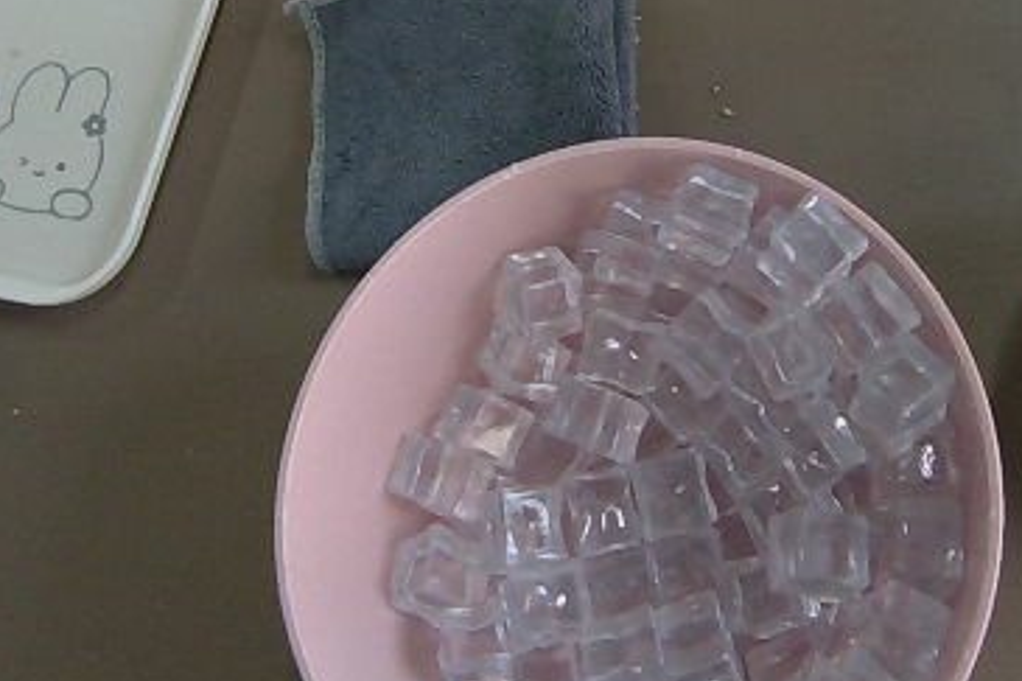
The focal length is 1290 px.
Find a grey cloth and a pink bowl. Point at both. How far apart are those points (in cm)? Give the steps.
Grey cloth: at (477, 57), depth ≈ 49.5 cm
Pink bowl: at (410, 332), depth ≈ 39.9 cm
Difference across the image ≈ 9.2 cm
Depth difference = 49.5 − 39.9 = 9.6 cm
Total distance = √(difference across the image² + depth difference²) = √(9.2² + 9.6²) = 13.3 cm
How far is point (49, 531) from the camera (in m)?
0.47
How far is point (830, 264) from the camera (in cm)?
36.4
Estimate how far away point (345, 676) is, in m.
0.36
